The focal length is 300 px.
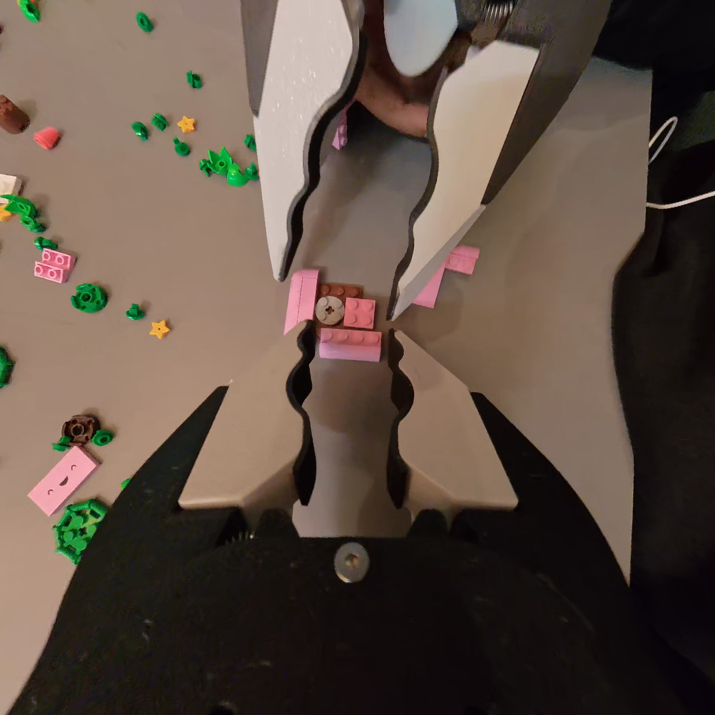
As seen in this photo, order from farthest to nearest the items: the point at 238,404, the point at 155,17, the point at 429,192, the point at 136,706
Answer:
1. the point at 155,17
2. the point at 429,192
3. the point at 238,404
4. the point at 136,706

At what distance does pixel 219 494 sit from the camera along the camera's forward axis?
64mm

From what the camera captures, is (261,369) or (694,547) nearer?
(261,369)

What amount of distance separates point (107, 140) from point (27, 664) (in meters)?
0.281

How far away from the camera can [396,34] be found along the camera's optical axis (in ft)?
0.353

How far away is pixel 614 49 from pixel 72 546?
16.26 inches

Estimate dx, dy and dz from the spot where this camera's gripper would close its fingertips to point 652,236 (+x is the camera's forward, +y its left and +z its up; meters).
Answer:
(0.020, -0.170, 0.055)

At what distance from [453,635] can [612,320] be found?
0.192m

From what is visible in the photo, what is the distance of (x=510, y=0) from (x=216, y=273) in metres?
0.161

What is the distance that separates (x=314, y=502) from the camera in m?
0.155

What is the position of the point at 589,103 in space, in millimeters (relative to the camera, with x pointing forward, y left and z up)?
(188, -146, 159)

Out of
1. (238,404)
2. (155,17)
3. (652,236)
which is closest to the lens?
(238,404)

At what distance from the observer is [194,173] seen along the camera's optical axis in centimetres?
18.0

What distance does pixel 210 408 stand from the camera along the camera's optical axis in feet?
0.282

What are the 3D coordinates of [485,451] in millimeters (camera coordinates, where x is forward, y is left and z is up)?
(74, -32, -23)

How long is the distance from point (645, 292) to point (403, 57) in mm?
166

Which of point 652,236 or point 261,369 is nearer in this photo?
point 261,369

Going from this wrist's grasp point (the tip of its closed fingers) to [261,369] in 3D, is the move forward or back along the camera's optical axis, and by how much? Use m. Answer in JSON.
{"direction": "back", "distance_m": 0.050}

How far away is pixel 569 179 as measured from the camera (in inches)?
7.14

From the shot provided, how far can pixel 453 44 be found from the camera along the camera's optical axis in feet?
0.362

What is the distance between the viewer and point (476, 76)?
9.1 centimetres

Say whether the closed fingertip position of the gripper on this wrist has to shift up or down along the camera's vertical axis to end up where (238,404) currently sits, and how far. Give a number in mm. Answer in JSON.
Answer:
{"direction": "down", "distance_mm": 28}

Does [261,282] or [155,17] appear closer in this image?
[261,282]

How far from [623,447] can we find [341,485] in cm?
15.2

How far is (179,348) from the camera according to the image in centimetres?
16.6

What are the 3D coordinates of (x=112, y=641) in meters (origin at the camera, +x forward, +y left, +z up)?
(0.042, 0.035, -0.040)

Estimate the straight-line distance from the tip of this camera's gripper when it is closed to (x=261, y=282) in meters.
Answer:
0.065
